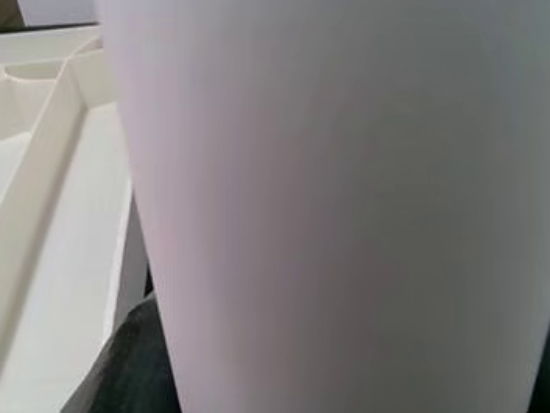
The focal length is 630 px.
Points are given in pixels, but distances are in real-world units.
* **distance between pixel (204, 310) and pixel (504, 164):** 2.7 cm
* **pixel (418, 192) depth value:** 5.1 cm
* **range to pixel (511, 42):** 4.7 cm
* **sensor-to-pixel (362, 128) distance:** 4.8 cm
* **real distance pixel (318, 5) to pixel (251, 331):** 2.5 cm
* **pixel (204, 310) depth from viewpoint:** 5.2 cm
